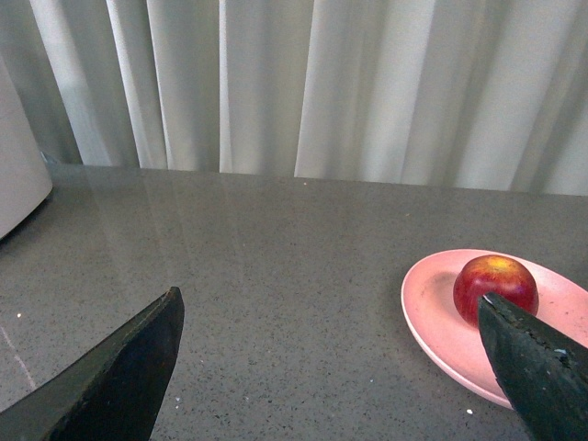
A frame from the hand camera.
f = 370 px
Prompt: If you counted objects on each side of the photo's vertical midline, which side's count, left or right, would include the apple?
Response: right

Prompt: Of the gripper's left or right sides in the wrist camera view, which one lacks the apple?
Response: left

